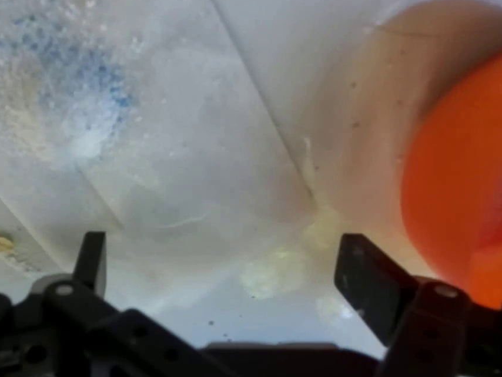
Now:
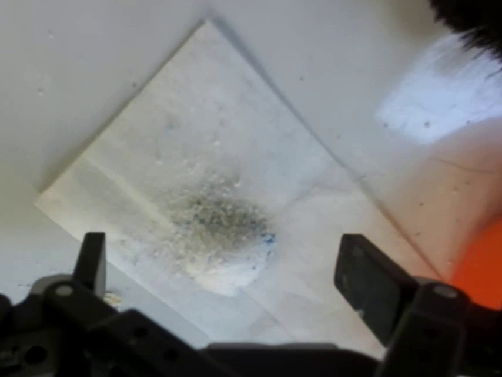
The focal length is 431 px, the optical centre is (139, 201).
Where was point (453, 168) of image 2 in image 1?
[383, 34]
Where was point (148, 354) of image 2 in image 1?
on the gripper
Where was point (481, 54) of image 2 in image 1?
out of view
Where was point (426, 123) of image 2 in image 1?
out of view
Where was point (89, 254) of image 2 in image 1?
on the gripper
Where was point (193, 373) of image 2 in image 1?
on the gripper
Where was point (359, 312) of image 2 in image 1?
on the gripper
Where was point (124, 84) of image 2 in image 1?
out of view
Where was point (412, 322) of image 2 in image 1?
on the gripper
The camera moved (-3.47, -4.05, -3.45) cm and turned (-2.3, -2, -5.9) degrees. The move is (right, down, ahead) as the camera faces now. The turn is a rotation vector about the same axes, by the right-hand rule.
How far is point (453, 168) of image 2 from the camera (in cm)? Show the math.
In image 1: (383, 34)
Lens distortion: small
Without the rotation = (383, 34) rotated by (2.3, 2, 5.9) degrees = (425, 38)
Disparity in y = 38 - 168 = -130 px
Pixels from centre = 38 - 201 = -163 px
Depth = (focal length * move down - pixels from centre * move ahead) / disparity = (431 * (-4.05) - (-163) * (-3.45)) / (-130) = (-1745.55 - 562.35) / (-130) = -2307.9 / (-130) = 17.8 cm
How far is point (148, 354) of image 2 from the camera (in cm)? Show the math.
In image 1: it moves with the camera, so can't triangulate
Depth ≈ 8.4 cm
